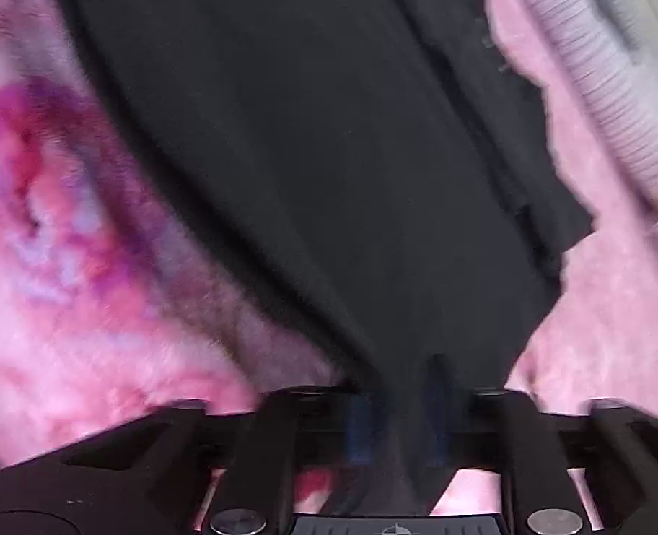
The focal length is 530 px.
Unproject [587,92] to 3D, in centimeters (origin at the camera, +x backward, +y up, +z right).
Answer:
(-81.8, 29.5, 43.6)

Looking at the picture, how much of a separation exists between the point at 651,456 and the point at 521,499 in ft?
0.079

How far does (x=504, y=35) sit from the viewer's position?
627 millimetres

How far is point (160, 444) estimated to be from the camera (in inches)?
3.07

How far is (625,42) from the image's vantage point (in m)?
0.881

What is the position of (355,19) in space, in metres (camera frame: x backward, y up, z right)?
(-0.313, 0.153, 0.015)

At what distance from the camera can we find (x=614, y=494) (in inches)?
2.60

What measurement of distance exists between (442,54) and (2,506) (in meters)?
0.411

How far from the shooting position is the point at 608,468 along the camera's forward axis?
0.070 metres

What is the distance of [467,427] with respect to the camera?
9.4cm

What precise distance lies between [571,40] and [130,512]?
36.27 inches

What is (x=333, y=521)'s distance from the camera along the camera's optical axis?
0.061 metres

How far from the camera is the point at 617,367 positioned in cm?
53.2

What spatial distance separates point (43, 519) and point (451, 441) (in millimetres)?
70

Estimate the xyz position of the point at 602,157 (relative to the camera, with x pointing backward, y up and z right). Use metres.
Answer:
(-0.850, 0.188, 0.474)

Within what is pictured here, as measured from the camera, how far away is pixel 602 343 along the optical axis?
0.517m
